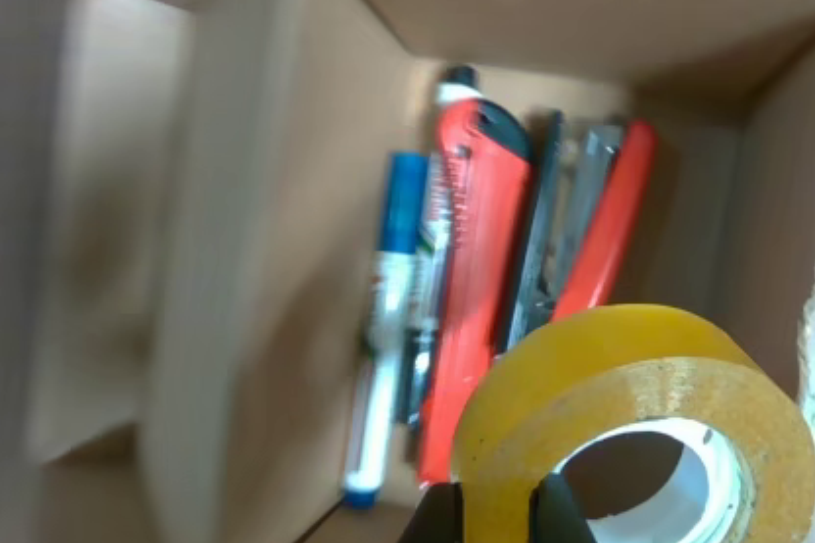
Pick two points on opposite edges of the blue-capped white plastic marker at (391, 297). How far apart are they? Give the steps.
Real span: about 14.1 cm
Edges: (361, 506), (412, 153)
Apparent span = sqrt((412 - 361)^2 + (506 - 153)^2) = 357 px
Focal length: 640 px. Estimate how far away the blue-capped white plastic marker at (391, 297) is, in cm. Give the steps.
Distance = focal length * real span / apparent span = 640 * 14.1 / 357 = 25.3 cm
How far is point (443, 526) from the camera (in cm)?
7.8
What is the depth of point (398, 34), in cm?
22.5
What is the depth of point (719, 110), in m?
0.24
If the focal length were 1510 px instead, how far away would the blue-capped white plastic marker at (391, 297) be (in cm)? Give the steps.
Distance = focal length * real span / apparent span = 1510 * 14.1 / 357 = 59.6 cm
